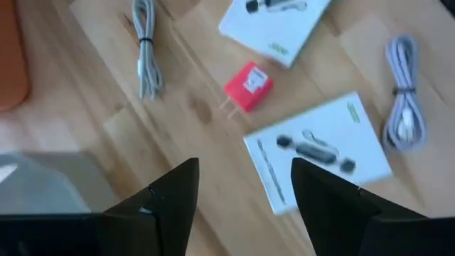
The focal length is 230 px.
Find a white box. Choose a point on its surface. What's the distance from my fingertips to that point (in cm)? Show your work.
Where the fingertips would meet: at (250, 170), depth ≈ 11.0 cm
White box: at (330, 134), depth ≈ 22.2 cm
Forward = object depth - fingertip depth = 22.2 - 11.0 = 11.2 cm
Right of the fingertips ≈ 8.8 cm
Down from the fingertips ≈ -1.5 cm
Straight-line distance = sqrt(forward^2 + right^2 + down^2) = sqrt(11.2^2 + 8.8^2 + (-1.5)^2) = 14.3 cm
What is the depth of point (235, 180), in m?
0.25
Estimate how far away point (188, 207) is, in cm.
8.7
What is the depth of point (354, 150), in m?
0.22
